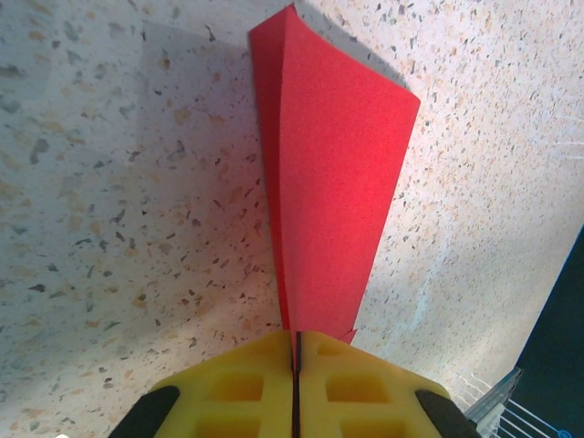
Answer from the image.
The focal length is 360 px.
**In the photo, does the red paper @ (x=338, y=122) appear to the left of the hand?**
No.

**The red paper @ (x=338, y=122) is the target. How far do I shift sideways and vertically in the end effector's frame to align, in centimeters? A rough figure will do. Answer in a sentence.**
The alignment correction needed for the red paper @ (x=338, y=122) in the end effector's frame is 1 cm right and 5 cm up.

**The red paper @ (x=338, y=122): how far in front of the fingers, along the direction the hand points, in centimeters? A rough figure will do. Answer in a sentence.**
The approach depth from the fingertips to the red paper @ (x=338, y=122) is about 5 cm.

